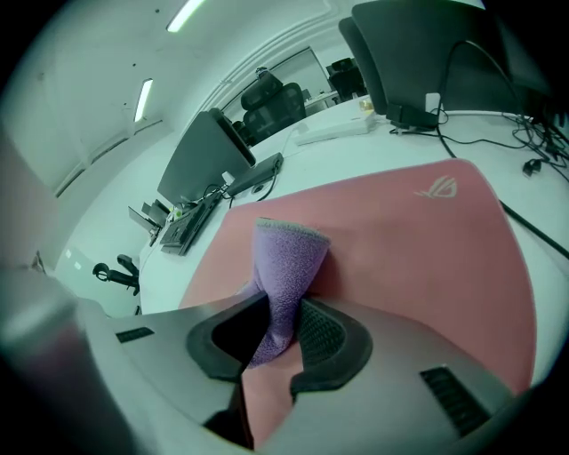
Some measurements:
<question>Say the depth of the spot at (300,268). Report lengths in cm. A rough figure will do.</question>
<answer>about 10cm</answer>
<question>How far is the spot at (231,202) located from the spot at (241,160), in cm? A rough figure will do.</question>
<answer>about 16cm</answer>
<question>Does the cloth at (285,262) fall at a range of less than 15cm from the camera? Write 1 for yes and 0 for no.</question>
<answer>1</answer>
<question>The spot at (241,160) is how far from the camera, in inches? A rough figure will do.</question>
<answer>about 16in</answer>
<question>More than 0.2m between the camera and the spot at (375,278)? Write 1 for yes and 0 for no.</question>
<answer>0</answer>
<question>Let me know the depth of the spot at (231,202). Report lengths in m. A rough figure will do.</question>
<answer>about 0.36m</answer>
